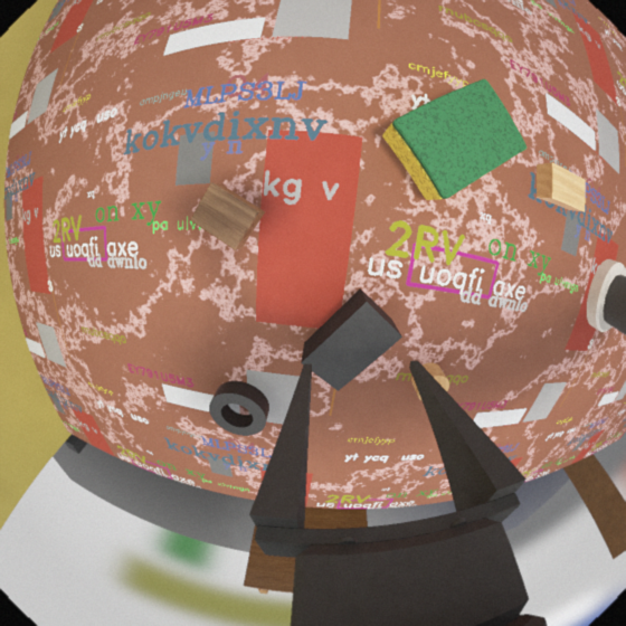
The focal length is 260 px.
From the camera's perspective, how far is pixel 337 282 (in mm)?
192

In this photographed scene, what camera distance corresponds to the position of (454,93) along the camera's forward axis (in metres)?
0.10

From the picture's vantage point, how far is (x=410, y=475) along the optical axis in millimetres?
284

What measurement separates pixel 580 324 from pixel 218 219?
396 mm

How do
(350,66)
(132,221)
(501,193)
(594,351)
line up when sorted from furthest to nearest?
1. (594,351)
2. (132,221)
3. (501,193)
4. (350,66)

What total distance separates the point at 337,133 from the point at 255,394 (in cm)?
22.4

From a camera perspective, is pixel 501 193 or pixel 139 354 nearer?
pixel 501 193

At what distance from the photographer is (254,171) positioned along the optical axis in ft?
0.54

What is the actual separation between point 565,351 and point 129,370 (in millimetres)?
518

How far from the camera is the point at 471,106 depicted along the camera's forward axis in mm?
107

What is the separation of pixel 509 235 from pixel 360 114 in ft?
0.50

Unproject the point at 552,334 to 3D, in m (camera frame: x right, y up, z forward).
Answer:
(0.266, -0.024, 0.200)

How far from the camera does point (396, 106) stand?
0.456 feet

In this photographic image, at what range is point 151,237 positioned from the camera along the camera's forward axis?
0.18 meters

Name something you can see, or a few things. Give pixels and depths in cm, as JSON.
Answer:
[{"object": "sponge", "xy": [455, 140], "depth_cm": 11.8}, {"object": "block", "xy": [350, 341], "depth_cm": 17.5}]

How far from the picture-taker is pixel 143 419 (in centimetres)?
26.8

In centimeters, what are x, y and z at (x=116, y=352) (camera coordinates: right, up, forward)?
(-21.9, -4.4, 23.0)

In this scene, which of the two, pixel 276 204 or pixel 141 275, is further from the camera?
pixel 141 275
